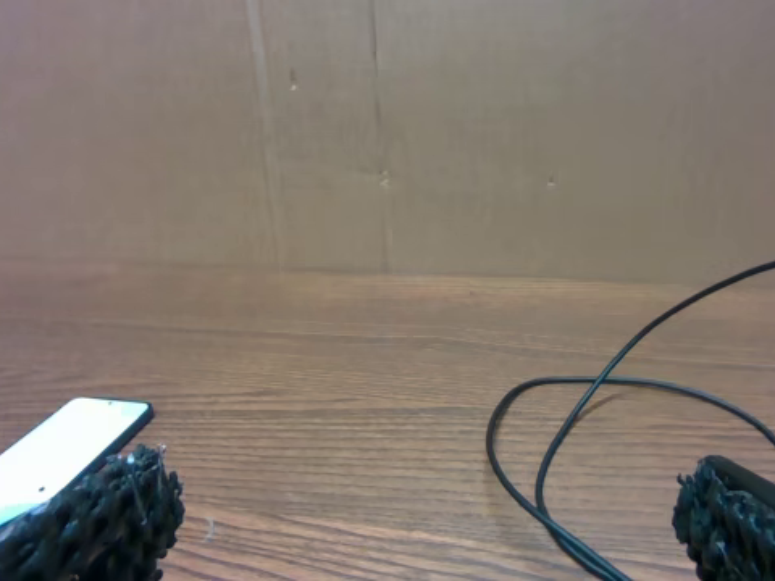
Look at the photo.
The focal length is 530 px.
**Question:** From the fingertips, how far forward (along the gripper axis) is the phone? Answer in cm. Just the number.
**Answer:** 21.0

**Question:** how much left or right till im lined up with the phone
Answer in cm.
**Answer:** 26.3 left

